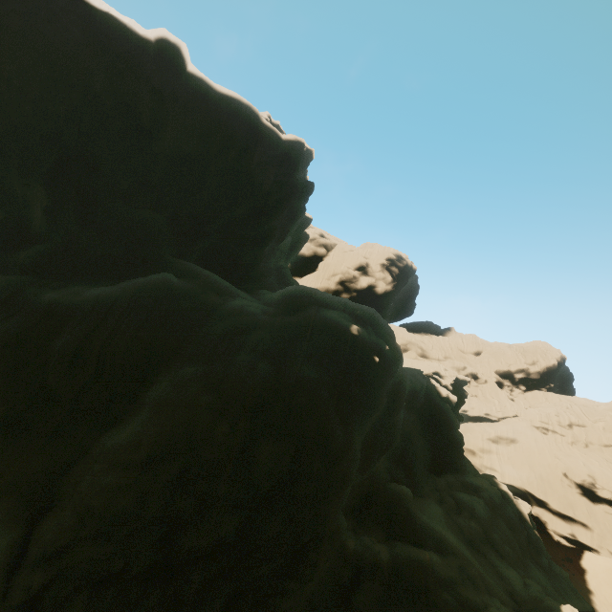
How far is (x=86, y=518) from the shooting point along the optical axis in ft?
40.8

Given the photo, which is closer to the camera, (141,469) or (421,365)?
(141,469)

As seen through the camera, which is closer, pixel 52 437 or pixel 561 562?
pixel 52 437

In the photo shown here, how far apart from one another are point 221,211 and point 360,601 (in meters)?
30.0

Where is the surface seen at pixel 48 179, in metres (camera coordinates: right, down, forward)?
(-17.30, -8.51, 20.55)

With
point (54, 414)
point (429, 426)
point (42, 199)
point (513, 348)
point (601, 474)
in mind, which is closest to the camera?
point (54, 414)

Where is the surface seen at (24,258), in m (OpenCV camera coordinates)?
(-19.33, -3.25, 21.00)

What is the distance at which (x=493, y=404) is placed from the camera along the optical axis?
59.1 meters

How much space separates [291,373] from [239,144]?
22.7 metres

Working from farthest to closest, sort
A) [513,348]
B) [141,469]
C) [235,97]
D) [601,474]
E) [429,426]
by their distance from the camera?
[513,348] > [601,474] > [429,426] > [235,97] > [141,469]

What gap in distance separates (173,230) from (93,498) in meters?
20.0

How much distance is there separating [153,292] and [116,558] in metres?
13.7

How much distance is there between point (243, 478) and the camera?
43.6 ft

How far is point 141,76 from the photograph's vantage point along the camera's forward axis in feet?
78.3

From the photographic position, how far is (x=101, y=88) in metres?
22.1

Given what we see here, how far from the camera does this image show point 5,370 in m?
16.9

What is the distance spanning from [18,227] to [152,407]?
18360mm

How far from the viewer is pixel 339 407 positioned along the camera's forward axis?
1580cm

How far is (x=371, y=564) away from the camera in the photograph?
18.5 metres

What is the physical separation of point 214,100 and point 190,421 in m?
27.0

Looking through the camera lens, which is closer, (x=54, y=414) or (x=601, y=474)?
(x=54, y=414)

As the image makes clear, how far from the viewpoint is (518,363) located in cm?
6750

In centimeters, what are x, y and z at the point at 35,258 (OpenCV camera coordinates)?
(-1862, -326, 2109)
